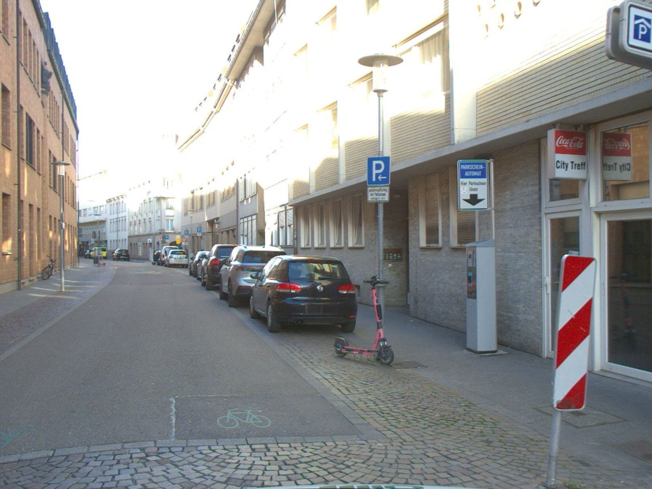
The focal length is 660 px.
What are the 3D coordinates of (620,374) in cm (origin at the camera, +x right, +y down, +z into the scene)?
(364, 153, 809)

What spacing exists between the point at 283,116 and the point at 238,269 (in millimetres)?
12100

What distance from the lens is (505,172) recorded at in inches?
418

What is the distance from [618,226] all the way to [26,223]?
22.7 m

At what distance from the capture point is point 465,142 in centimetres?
1054

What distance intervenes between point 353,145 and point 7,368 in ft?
35.4

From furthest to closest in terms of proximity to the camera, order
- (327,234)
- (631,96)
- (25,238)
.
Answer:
1. (25,238)
2. (327,234)
3. (631,96)

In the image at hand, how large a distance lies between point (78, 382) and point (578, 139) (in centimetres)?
686

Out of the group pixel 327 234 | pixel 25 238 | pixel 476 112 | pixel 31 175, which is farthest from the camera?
pixel 25 238

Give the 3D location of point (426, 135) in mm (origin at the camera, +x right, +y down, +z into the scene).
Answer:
(2032, -2096, 13281)

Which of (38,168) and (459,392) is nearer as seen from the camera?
(459,392)

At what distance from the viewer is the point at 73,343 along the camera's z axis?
11502mm

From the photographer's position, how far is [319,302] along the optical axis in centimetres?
1244

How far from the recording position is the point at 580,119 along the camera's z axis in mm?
8153

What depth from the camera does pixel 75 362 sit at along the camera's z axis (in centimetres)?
934

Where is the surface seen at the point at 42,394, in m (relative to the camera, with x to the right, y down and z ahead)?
(-3.12, 1.57, 7.31)

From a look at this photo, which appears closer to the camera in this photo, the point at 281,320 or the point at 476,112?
the point at 476,112

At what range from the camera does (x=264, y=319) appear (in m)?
15.1

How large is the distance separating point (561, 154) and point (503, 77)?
247cm

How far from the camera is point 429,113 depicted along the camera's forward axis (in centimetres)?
1319

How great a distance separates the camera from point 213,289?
82.6 ft

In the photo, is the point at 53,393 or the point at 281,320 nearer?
the point at 53,393

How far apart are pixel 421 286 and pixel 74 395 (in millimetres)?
9031
